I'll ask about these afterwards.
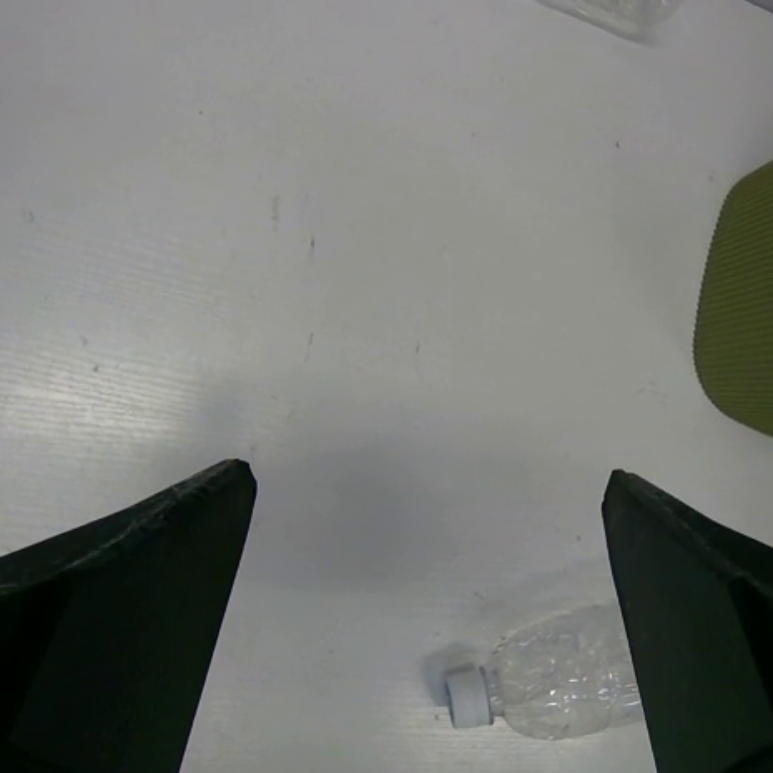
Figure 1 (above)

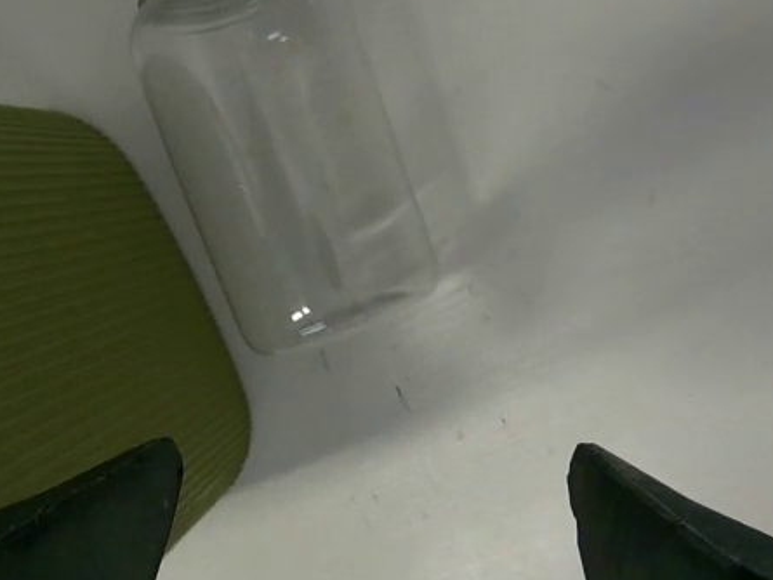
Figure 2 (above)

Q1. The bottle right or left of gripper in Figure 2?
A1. Left

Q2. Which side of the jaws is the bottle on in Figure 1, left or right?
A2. Right

